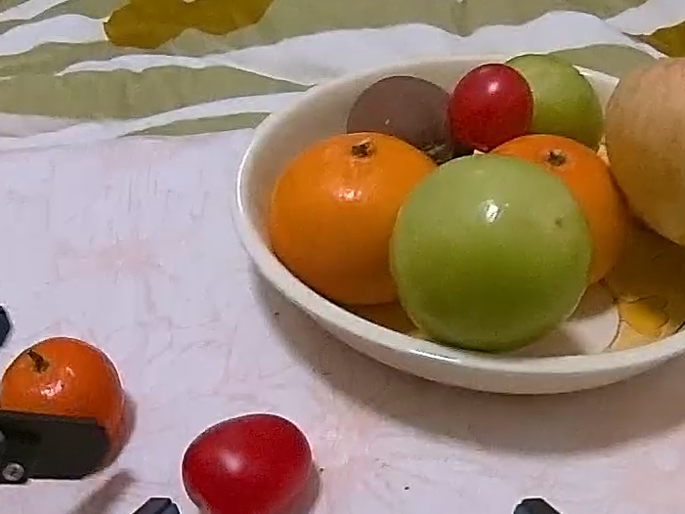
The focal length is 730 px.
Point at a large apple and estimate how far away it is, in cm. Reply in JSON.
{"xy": [490, 247], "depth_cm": 17.6}
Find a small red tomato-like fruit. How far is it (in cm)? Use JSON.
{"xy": [245, 468], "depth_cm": 18.4}
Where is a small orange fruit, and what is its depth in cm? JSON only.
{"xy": [582, 168], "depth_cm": 22.1}
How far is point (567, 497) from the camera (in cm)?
19.5
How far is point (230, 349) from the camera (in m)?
0.24
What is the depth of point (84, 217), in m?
0.30
